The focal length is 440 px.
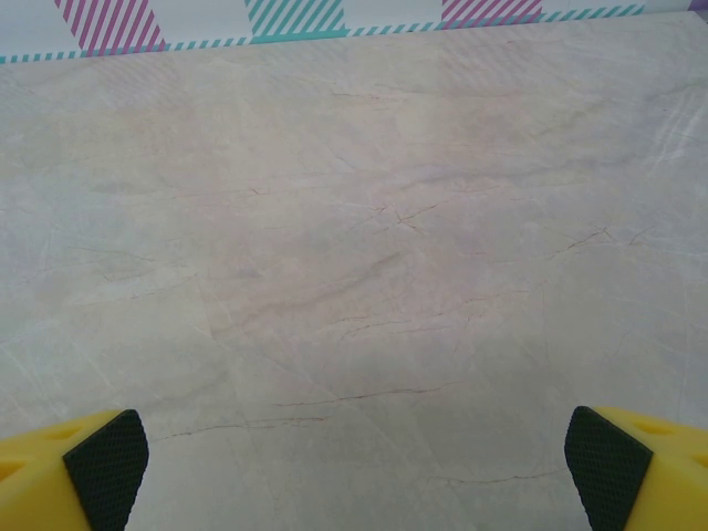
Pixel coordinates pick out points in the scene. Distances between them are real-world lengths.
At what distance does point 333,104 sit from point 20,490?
11.27 inches

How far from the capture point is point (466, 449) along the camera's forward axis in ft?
0.512

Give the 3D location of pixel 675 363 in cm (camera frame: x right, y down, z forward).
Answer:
(12.8, 3.8, 16.9)

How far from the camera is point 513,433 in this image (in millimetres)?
158

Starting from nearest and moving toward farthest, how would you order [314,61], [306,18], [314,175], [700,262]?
[700,262] < [314,175] < [314,61] < [306,18]

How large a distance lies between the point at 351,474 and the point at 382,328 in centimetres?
6.1

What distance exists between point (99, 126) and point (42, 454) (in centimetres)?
30.9

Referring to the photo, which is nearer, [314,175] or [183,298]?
[183,298]

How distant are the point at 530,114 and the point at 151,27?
34.2cm

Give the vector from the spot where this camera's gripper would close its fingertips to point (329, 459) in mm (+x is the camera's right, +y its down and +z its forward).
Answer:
(-9, 35, 65)

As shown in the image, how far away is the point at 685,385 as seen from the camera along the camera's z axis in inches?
6.43

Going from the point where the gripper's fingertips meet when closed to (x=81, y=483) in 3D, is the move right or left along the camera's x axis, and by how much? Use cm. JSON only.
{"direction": "left", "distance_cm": 4.7}

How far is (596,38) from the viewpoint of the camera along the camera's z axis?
1.087ft

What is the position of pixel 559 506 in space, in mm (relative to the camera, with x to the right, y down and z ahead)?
(70, 79, 143)

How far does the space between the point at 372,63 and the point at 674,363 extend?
28.1cm

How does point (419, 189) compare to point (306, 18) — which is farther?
point (306, 18)

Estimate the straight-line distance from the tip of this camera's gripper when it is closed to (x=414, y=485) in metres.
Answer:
0.074

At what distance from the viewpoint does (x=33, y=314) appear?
0.212m

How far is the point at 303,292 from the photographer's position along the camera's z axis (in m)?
0.206

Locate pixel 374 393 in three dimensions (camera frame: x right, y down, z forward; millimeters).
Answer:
(10, 50, 172)

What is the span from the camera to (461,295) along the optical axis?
19.7 centimetres

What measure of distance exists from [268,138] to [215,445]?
19.5cm

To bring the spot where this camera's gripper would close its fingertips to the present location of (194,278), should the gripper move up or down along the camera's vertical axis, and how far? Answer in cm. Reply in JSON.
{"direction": "up", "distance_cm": 2.9}

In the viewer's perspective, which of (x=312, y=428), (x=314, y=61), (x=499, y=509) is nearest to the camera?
(x=499, y=509)

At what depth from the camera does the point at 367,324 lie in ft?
0.631

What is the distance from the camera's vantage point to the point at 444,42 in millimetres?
348

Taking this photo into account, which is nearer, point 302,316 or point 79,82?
point 302,316
